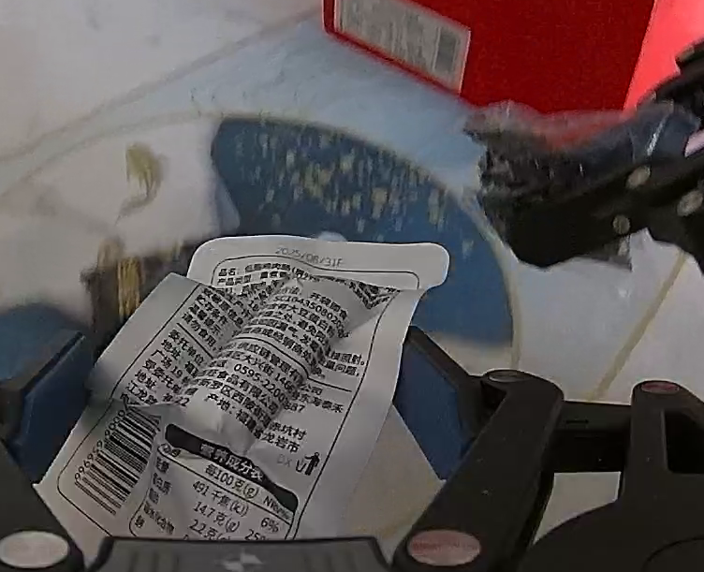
Guess how far the spot at pixel (x=573, y=173) is from the lens.
About 192 millimeters from the camera.
camera to the spot at pixel (x=372, y=292) distance pls
Looks like 166 millimeters.
What's the camera depth reading for the spot at pixel (x=115, y=12)?
The depth is 434 millimeters.
Looking at this photo, what's the depth of the spot at pixel (x=524, y=95)?
About 362 millimeters.
camera to the spot at pixel (x=431, y=381) distance pls
Around 132 millimeters.
What is the depth value of the spot at pixel (x=180, y=199)?
Approximately 318 millimeters.
